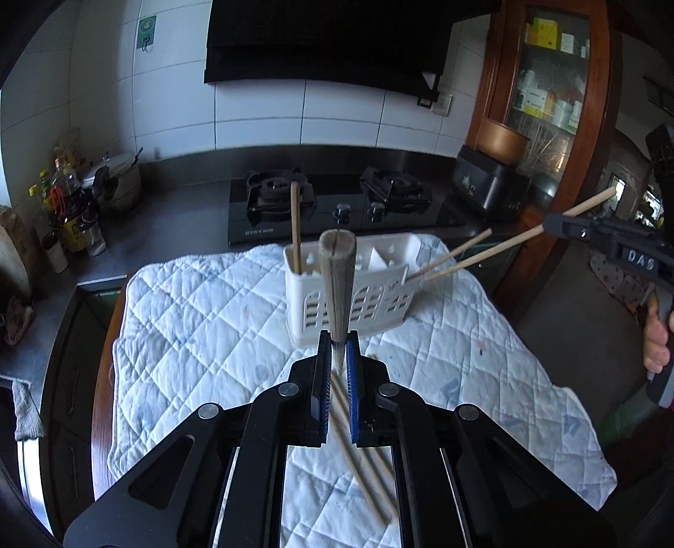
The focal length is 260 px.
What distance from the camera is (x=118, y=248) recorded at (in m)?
0.509

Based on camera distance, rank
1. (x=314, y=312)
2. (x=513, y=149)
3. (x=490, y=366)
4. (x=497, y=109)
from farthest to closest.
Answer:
(x=497, y=109) → (x=513, y=149) → (x=490, y=366) → (x=314, y=312)

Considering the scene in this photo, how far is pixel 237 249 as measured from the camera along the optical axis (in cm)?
56.1

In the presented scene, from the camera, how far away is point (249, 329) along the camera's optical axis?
15.03 inches

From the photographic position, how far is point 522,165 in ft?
3.000

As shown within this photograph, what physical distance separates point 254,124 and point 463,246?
33.43 inches

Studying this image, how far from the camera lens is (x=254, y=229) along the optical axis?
2.057ft

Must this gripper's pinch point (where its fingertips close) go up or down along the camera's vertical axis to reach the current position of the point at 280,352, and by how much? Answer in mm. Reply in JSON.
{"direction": "down", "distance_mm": 81}

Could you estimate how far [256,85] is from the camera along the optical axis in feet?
2.316

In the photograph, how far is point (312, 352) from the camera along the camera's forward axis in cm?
36.8

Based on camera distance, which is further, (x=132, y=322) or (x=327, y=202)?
(x=327, y=202)

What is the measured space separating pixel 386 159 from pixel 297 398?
3.705ft

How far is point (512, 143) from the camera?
71.0 cm

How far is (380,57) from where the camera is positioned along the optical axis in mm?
688

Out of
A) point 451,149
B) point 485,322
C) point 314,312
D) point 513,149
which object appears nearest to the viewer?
point 314,312

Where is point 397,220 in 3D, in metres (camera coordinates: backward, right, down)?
(-0.758, 0.171, -0.157)

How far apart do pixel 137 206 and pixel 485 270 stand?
51.99 inches

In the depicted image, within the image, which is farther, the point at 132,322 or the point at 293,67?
the point at 293,67

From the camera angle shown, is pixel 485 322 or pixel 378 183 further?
pixel 378 183

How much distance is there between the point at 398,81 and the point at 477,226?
62.7 cm

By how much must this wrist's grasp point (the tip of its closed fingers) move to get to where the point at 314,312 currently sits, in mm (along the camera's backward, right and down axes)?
(-196, -32, 16)

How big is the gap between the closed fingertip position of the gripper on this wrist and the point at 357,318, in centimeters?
23.2

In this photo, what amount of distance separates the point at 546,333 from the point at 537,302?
201mm

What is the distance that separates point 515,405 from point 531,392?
0.052 m

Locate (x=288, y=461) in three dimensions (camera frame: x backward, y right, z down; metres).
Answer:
(-0.241, -0.060, 0.221)

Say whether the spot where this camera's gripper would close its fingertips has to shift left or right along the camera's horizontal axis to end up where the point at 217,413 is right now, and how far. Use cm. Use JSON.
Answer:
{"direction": "left", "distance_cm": 3.5}

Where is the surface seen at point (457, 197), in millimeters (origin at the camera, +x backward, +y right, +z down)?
(-1000, 500, -318)
